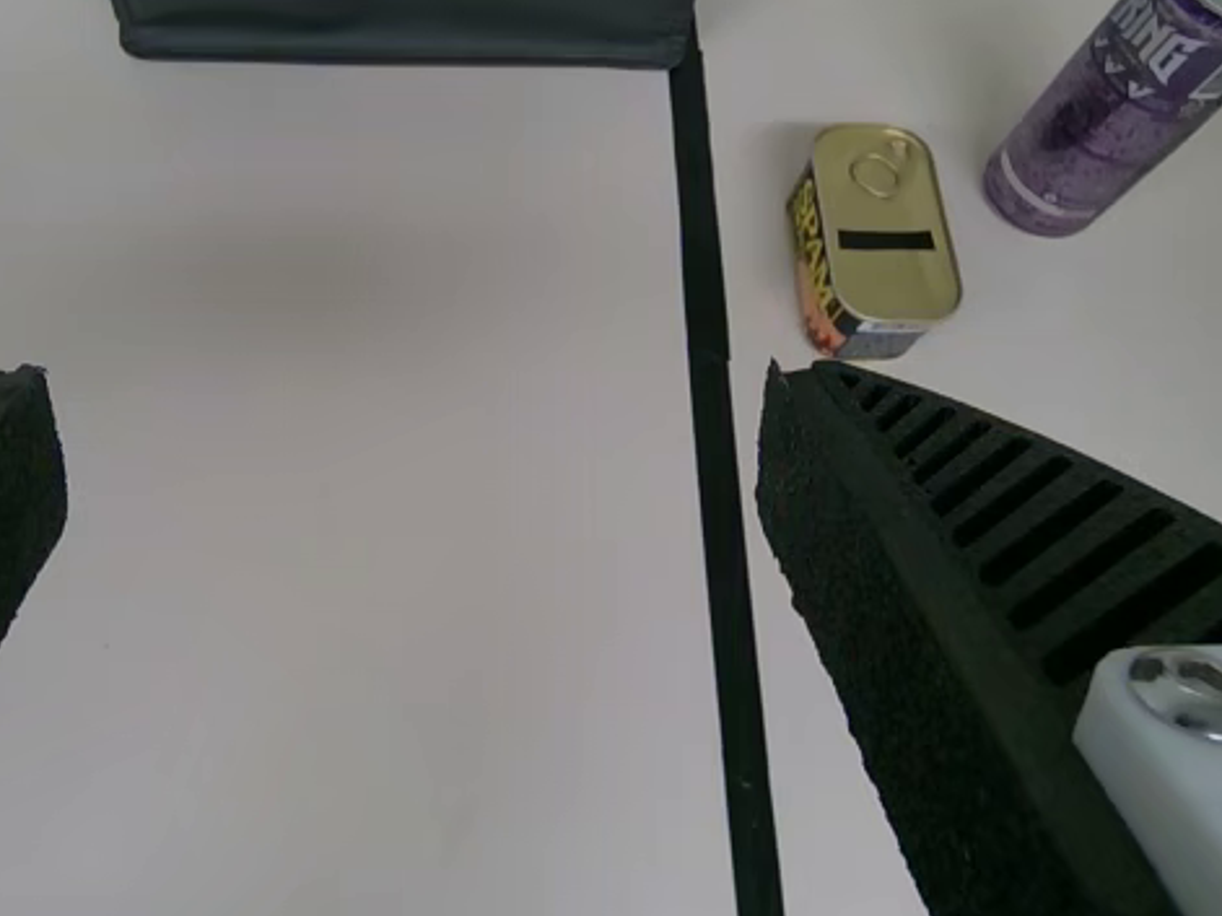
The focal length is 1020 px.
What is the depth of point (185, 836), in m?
0.385
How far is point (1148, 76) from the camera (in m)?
0.397
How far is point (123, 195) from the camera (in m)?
0.502
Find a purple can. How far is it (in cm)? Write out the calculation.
Position in the image: (1150, 86)
Edges: (1101, 22), (1199, 129)
Span in pixels = sqrt((1199 - 1101)**2 + (129 - 22)**2) = 145 px
Actual span ~ 5.9 cm
Distance from the camera = focal length * actual span / span in pixels = 1020 * 5.9 / 145 = 41.5 cm
